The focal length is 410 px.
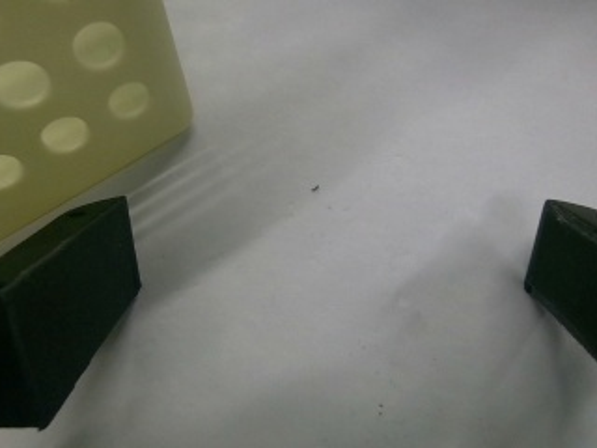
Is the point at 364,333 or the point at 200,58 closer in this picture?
the point at 364,333

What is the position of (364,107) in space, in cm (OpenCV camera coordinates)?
(1.9, -3.4, 11.8)

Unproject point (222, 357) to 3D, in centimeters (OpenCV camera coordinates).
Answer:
(-1.7, 3.0, 9.0)

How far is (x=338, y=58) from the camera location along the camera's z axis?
125mm

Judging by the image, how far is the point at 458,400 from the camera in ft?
0.282

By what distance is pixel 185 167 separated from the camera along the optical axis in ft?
0.359

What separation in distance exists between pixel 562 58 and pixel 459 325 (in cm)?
9.7

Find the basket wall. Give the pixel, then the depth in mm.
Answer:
[25, 112], 77 mm

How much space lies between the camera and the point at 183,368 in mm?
89

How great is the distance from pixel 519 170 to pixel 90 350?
0.111 m

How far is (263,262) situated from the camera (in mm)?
99

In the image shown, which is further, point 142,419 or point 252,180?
point 252,180

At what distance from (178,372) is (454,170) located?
0.086 m

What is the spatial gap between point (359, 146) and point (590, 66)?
0.083m

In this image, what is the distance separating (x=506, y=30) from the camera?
132 mm

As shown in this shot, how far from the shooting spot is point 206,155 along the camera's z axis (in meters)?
0.111

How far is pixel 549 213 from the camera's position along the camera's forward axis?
75mm
